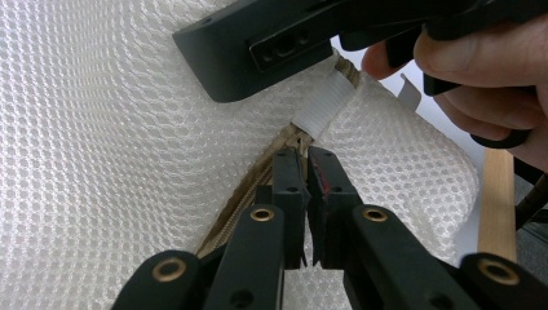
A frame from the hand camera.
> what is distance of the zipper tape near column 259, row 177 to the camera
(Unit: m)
0.128 metres
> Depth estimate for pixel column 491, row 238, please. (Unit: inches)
6.4 inches
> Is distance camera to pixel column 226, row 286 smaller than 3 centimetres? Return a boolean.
false
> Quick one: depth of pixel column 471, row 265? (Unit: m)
0.055 metres
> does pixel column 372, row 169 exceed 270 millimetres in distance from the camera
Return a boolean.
false
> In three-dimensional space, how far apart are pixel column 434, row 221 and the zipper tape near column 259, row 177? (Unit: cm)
8.0 centimetres
